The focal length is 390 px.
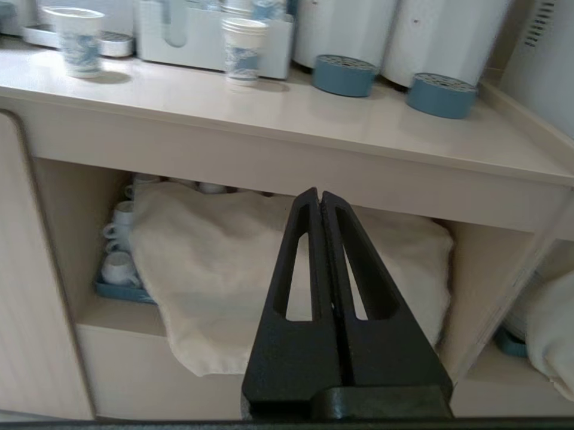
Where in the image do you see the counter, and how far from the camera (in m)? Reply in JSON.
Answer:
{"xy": [273, 113], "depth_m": 0.597}

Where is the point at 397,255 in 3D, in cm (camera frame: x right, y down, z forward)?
(23.4, 8.5, 82.6)

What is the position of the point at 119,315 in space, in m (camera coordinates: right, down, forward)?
(-0.364, 0.219, 0.843)

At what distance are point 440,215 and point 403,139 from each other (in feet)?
0.44

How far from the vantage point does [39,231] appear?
25.97 inches

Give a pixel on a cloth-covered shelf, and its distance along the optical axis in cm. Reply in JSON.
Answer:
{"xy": [237, 269], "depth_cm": 81.9}

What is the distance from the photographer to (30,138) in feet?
1.90

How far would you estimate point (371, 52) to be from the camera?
805 mm

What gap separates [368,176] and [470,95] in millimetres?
294

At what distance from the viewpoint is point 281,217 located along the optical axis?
2.728 ft

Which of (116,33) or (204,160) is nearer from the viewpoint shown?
(204,160)

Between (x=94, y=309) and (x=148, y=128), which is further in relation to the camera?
(x=94, y=309)

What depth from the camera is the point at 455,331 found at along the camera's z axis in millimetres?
832

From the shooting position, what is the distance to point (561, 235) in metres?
0.61

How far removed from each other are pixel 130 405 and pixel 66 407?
0.16 m

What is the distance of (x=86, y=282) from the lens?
83.1 cm

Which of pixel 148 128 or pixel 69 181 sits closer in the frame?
pixel 148 128

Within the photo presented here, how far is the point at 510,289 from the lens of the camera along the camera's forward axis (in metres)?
0.68

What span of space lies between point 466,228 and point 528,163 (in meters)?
0.29
